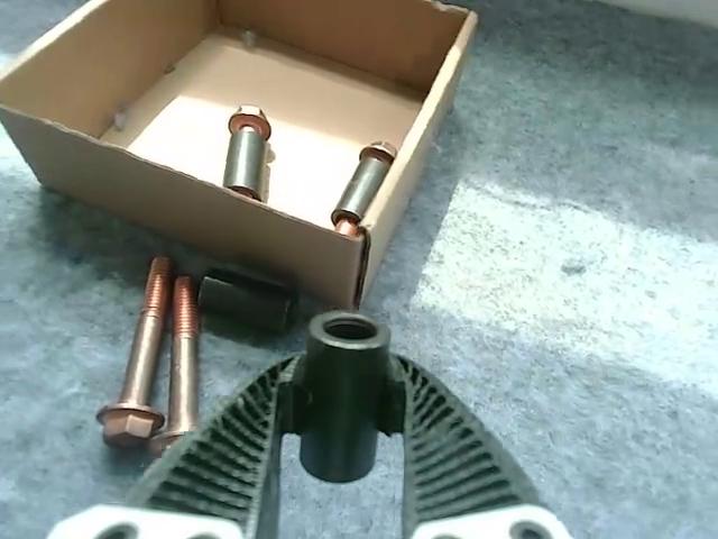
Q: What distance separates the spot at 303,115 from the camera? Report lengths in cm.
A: approx. 26.6 centimetres
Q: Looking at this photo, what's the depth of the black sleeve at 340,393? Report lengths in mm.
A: approx. 104 millimetres
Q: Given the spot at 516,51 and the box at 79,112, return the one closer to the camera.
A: the box at 79,112
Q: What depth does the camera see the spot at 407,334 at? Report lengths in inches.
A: approx. 8.0 inches
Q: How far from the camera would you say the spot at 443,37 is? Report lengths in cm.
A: approx. 26.2 centimetres
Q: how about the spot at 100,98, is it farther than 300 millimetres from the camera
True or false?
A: false
